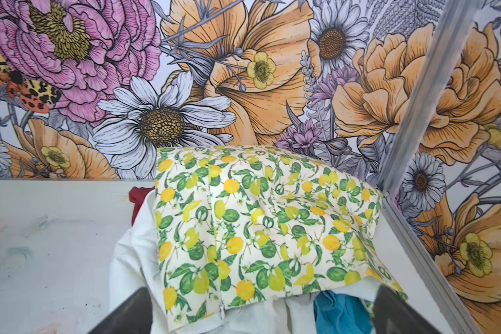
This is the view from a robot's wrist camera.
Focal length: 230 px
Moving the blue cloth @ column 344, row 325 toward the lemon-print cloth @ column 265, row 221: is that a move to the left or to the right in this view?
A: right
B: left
B
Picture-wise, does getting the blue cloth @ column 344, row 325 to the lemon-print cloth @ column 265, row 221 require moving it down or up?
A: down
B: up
B
